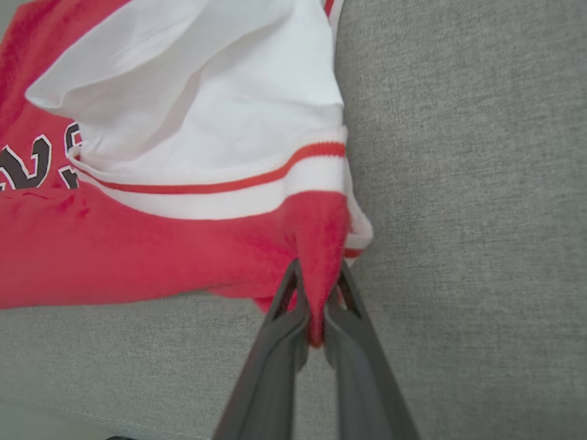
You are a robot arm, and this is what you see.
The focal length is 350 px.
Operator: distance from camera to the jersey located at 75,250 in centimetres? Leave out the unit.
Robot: 18.1
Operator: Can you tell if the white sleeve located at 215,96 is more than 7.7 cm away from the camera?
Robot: Yes
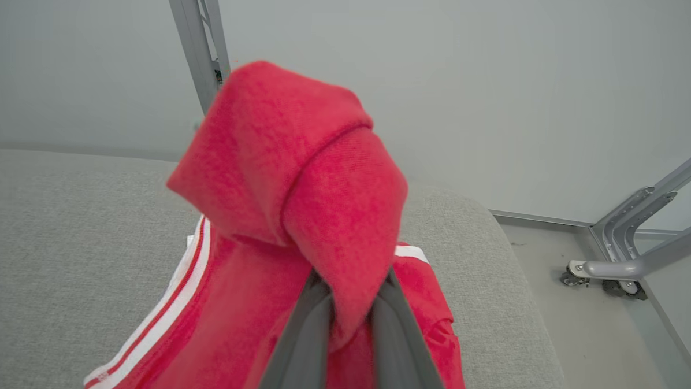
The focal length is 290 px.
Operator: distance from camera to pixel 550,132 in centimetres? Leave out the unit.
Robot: 57.2
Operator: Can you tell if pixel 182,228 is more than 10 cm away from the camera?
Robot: Yes
